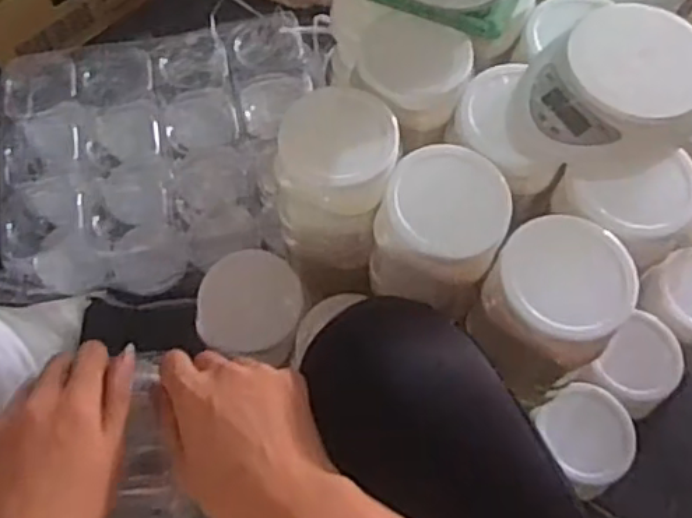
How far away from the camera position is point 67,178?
924 millimetres

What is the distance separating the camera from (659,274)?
33.34 inches

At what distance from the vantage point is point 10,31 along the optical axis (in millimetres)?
1001

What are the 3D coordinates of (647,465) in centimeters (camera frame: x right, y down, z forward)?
(31.8, 21.3, 91.1)

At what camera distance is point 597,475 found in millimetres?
792

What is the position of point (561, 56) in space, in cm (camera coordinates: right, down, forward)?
(16.5, -15.8, 60.6)

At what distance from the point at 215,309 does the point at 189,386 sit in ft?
0.725

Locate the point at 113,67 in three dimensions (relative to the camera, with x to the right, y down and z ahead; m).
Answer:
(-0.292, -0.241, 0.946)

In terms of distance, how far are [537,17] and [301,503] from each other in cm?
43.4

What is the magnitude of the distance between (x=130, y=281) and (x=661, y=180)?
0.629 m

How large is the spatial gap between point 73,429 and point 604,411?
1.726 feet

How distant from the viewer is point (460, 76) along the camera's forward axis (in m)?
0.636

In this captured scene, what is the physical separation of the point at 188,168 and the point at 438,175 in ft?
1.622

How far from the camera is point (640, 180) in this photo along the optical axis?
59.9 cm

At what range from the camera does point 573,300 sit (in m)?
0.566

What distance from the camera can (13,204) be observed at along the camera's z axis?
35.61 inches

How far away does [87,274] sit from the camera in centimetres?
95.1
